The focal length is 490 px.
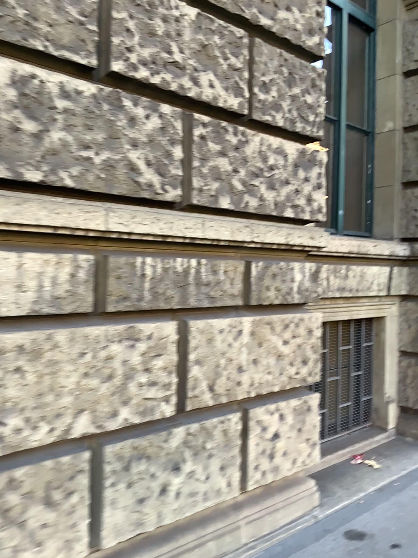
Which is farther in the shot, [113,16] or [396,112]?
[396,112]

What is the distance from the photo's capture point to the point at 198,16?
93.6 inches

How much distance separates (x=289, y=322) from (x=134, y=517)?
1.33 m

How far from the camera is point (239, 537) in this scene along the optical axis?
2.66 metres

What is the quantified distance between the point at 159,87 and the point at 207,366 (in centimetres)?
138

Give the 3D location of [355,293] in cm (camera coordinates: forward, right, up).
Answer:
(384, 116, -11)

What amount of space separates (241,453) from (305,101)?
2090 millimetres

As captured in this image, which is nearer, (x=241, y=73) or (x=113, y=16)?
(x=113, y=16)

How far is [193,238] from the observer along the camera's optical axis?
2.43 meters

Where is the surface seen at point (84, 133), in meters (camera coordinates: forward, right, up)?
(1.99, -0.52, 0.60)

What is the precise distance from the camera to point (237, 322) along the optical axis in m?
2.61

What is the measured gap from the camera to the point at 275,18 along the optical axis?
2728 mm

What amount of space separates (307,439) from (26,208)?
2196 millimetres

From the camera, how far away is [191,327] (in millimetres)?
2404

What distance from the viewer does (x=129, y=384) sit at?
2.17 metres

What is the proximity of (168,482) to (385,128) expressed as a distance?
3623 mm

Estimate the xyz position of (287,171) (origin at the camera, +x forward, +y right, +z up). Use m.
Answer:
(2.85, 0.46, 0.63)

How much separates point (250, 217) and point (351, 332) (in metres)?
2.04

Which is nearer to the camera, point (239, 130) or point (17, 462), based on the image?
point (17, 462)

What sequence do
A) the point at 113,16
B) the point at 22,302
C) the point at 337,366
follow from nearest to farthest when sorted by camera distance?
the point at 22,302 < the point at 113,16 < the point at 337,366

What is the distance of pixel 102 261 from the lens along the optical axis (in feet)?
6.82

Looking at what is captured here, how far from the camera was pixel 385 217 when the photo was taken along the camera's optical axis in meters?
4.43

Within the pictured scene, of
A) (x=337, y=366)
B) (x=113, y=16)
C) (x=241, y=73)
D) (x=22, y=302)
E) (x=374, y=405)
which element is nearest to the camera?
(x=22, y=302)
